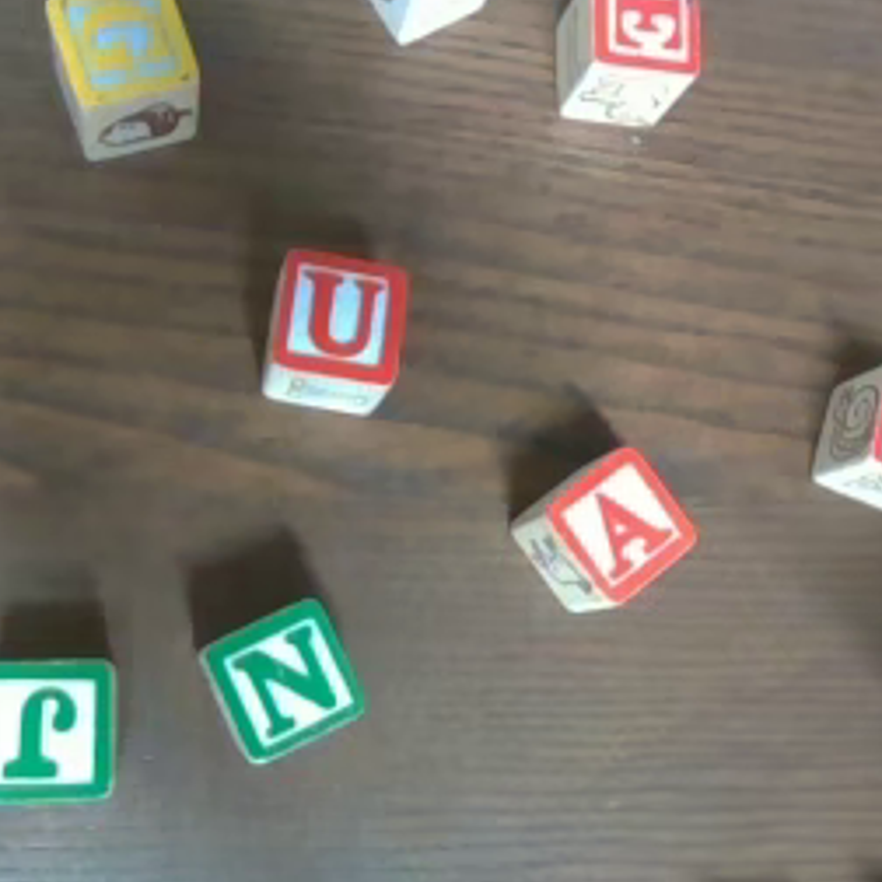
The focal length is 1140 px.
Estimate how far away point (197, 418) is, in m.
0.296
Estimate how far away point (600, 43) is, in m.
0.300
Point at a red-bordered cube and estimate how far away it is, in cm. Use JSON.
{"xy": [631, 29], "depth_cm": 30.2}
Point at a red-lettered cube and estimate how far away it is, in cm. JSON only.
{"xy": [607, 533], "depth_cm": 28.0}
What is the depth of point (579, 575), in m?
0.284
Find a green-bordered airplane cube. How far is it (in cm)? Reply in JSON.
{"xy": [281, 673], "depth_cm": 26.0}
